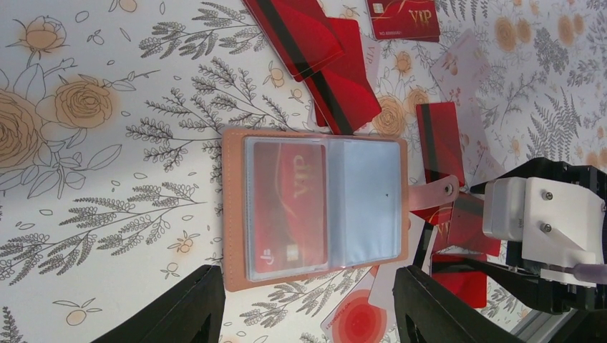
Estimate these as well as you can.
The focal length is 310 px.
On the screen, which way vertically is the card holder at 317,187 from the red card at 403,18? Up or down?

Down

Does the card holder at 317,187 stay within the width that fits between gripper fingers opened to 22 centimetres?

Yes

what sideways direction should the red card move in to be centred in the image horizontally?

Left

